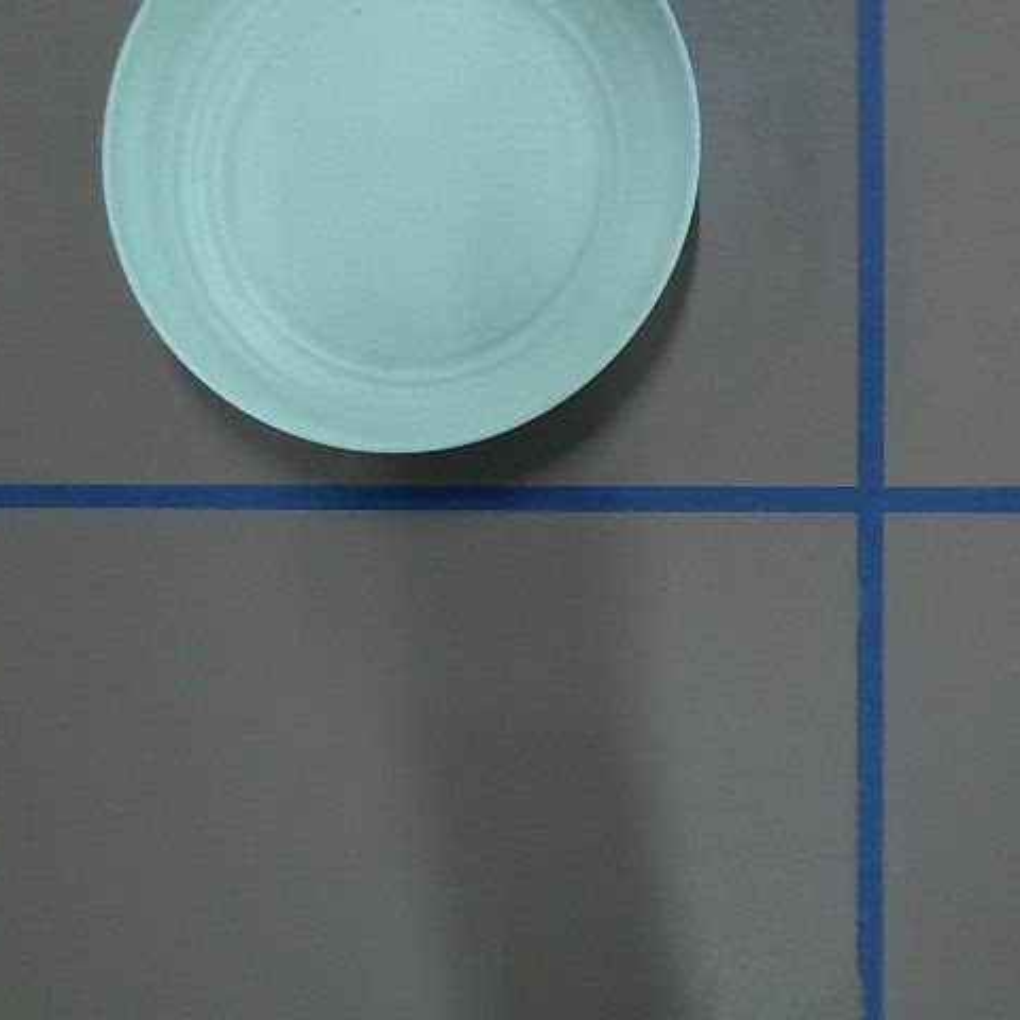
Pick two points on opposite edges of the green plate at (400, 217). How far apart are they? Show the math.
True span ≈ 22.2 cm
Opposite edges: (111, 226), (687, 226)
Span in the image = 687 − 111 = 576 px
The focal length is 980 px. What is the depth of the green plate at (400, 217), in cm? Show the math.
Distance = focal length × true span ÷ span in the image = 980 × 22.2 ÷ 576 = 37.8 cm
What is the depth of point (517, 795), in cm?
39.4
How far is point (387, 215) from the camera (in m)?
0.394
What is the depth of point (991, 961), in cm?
37.9
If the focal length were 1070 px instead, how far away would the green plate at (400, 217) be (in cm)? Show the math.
Distance = focal length × true span ÷ span in the image = 1070 × 22.2 ÷ 576 = 41.2 cm
